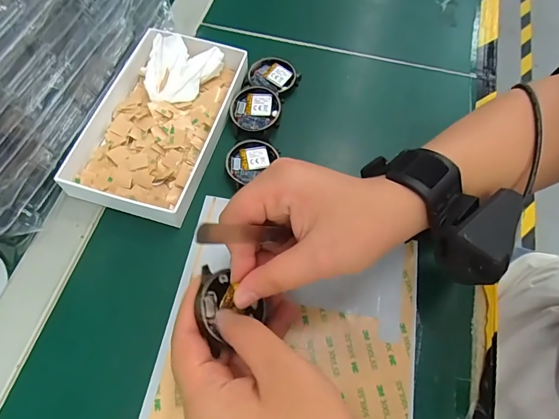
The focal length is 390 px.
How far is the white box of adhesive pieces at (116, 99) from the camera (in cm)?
32.9
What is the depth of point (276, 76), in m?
0.36
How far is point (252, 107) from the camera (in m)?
0.34
